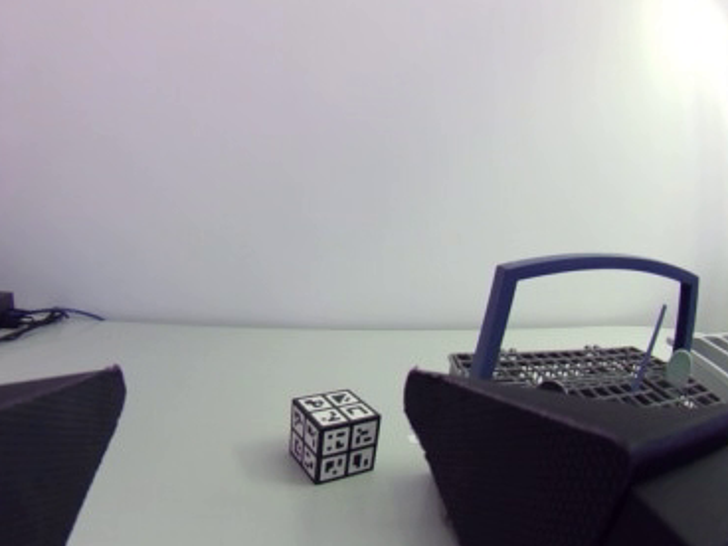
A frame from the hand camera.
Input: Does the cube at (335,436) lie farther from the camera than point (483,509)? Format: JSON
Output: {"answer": true}
